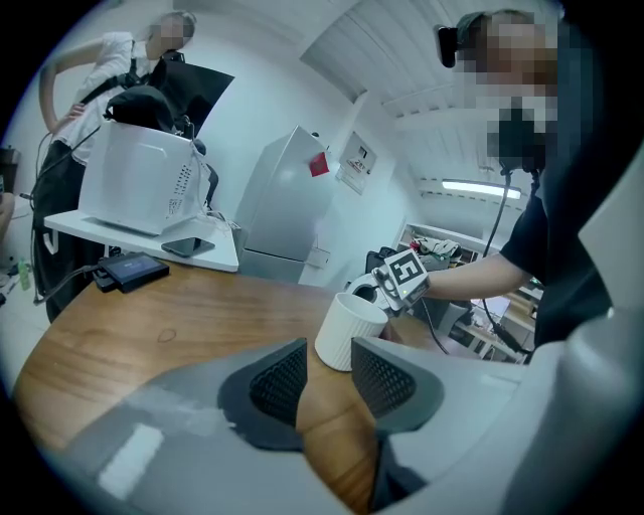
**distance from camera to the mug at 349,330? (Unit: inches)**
It's roughly 7 inches from the lens.

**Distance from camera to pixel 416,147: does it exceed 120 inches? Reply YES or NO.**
NO.

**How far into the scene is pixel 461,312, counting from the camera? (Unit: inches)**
Roughly 31 inches from the viewpoint.

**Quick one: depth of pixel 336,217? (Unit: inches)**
64 inches, roughly.

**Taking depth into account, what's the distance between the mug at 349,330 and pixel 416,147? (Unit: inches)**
117 inches

